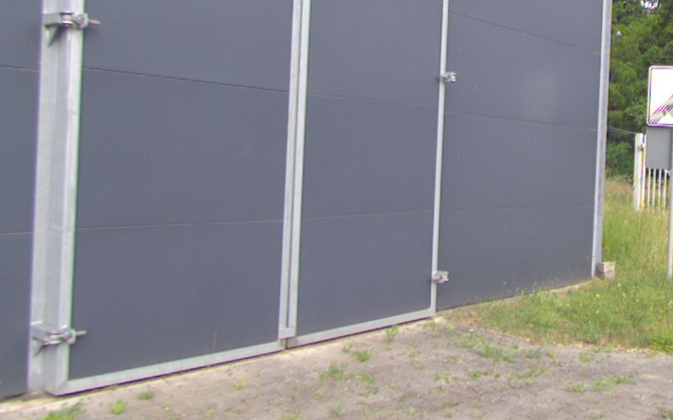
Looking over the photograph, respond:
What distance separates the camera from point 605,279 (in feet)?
26.7

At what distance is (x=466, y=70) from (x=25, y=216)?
378cm

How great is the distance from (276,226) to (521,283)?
123 inches

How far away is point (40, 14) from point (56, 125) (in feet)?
1.80

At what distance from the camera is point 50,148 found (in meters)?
4.54

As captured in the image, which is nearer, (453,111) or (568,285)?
(453,111)

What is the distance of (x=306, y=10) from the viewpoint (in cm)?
542

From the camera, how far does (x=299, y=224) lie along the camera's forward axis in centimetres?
553

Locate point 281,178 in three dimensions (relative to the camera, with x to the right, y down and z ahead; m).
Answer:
(-0.33, -0.20, 5.42)

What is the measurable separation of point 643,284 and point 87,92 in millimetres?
5056

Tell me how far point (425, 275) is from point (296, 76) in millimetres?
1961

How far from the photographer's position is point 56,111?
4542 millimetres

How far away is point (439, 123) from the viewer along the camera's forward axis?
6.47 metres

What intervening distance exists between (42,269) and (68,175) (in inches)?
19.5

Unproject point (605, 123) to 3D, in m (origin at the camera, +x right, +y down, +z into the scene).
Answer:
(2.95, -0.91, 8.71)

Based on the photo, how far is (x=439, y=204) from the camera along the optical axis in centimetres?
678

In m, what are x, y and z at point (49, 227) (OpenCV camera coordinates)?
(-1.46, 0.08, 4.56)

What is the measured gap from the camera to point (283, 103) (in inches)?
211

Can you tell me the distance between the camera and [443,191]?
680 centimetres
